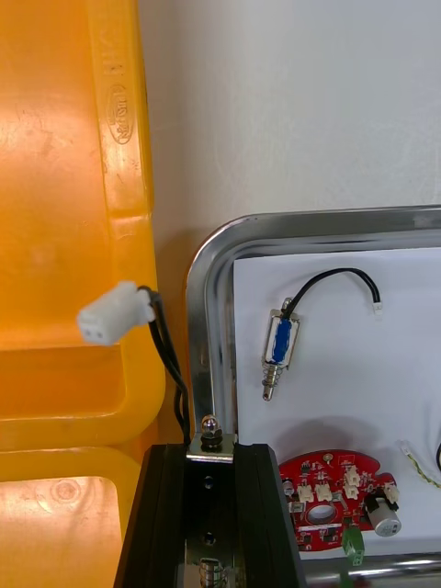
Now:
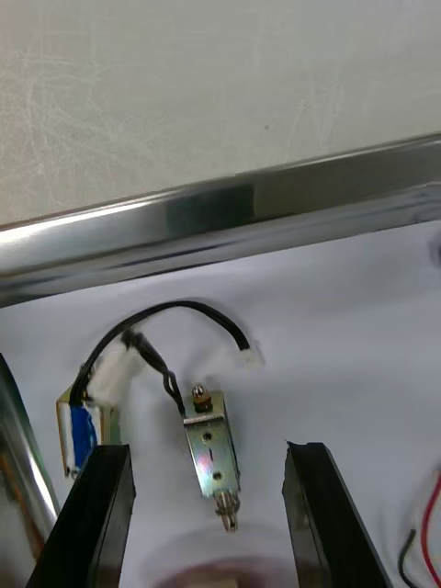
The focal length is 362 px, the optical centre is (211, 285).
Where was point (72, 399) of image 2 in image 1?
[285, 314]
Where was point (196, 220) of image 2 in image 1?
[393, 223]
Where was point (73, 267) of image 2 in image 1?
[320, 238]
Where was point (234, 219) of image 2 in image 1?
[410, 226]
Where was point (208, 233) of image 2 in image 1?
[396, 231]
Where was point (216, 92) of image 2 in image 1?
[387, 157]
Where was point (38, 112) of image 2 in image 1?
[290, 152]
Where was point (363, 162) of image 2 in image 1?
out of view
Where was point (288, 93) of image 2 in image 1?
[424, 164]
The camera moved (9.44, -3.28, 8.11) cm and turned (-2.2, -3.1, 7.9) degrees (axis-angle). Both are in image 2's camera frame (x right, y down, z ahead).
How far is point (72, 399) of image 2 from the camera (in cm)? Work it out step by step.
Same point in image 1: (285, 314)
Lens distortion: small
Without the rotation = (285, 314) rotated by (2.2, 3.1, -7.9) degrees = (308, 288)
Parallax in x = 308 - 72 = 236 px
Pixels from centre = 308 - 211 = 97 px
Depth = (focal length × move right - pixels from centre × move ahead) / parallax = (362 × 9.44 - 97 × 8.11) / 236 = (3417.28 - 786.67) / 236 = 2630.61 / 236 = 11.1 cm
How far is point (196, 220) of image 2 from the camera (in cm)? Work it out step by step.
Same point in image 1: (393, 223)
Lens distortion: small
Without the rotation = (393, 223) rotated by (2.2, 3.1, -7.9) degrees = (408, 180)
Parallax in x = 408 - 196 = 212 px
Pixels from centre = 408 - 211 = 197 px
Depth = (focal length × move right - pixels from centre × move ahead) / parallax = (362 × 9.44 - 197 × 8.11) / 212 = (3417.28 - 1597.67) / 212 = 1819.61 / 212 = 8.6 cm
